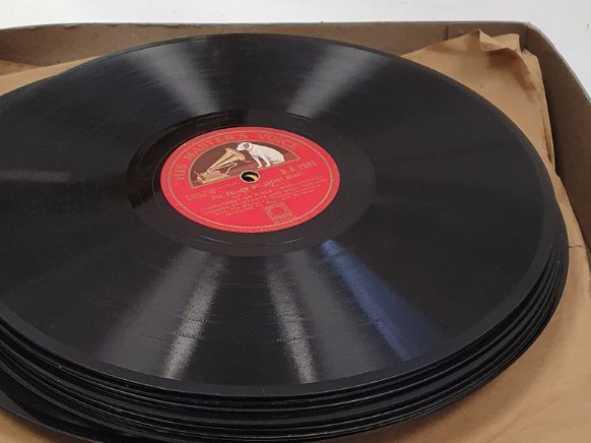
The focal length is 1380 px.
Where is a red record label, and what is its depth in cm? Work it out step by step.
Location: (249, 179)
Edge pixels: (161, 179), (338, 179)
Size in the image = 338 - 161 = 177 px
Actual size ≈ 7.4 cm
Depth = focal length · actual size / size in the image = 1380 · 7.4 / 177 = 57.7 cm
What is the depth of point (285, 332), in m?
0.499
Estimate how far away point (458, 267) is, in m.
0.523
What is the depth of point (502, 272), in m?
0.521
